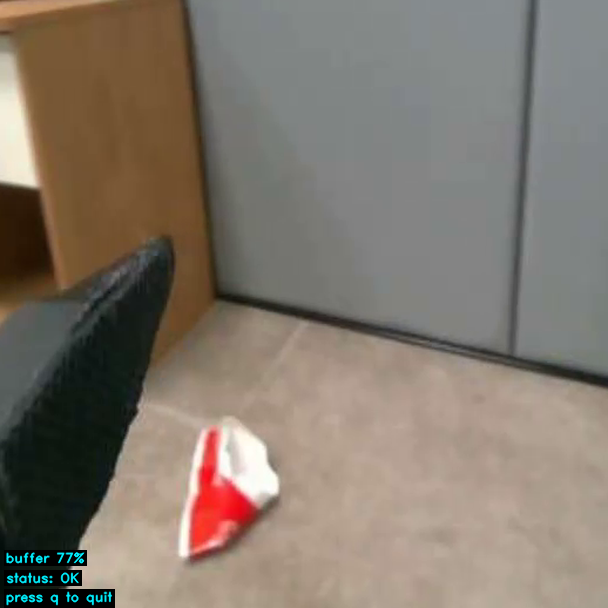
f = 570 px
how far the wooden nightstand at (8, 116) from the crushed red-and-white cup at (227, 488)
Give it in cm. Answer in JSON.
{"answer_cm": 44.9}

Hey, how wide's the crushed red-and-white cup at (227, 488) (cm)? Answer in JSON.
{"answer_cm": 11.2}

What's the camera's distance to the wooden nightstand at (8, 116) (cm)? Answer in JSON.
{"answer_cm": 72.1}

